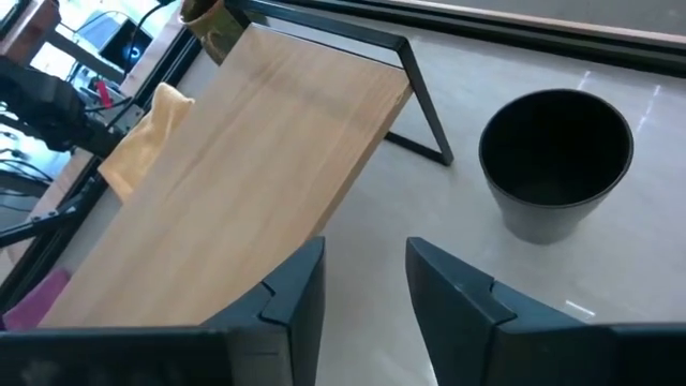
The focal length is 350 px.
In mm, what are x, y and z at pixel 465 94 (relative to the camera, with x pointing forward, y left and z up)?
(382, -137, 106)

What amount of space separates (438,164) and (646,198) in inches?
6.82

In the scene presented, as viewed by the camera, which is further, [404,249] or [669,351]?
[404,249]

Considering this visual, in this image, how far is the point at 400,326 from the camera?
32.5 centimetres

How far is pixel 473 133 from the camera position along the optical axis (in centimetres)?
36.1

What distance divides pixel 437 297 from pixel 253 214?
0.634ft

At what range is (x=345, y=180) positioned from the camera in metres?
0.233

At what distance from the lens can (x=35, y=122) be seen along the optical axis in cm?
51.1

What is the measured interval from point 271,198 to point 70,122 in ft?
1.546

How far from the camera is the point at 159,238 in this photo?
11.48 inches

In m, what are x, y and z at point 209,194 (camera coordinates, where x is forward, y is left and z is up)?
(0.284, 0.108, -0.003)

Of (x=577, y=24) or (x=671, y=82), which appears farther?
(x=577, y=24)

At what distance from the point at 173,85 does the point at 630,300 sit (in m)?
0.696

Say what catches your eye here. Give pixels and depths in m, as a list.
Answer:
- black cup (556, 161): 0.271 m

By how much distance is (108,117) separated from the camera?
2.018ft

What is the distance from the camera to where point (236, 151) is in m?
0.288

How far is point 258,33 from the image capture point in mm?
330

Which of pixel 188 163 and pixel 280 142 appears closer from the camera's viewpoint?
pixel 280 142
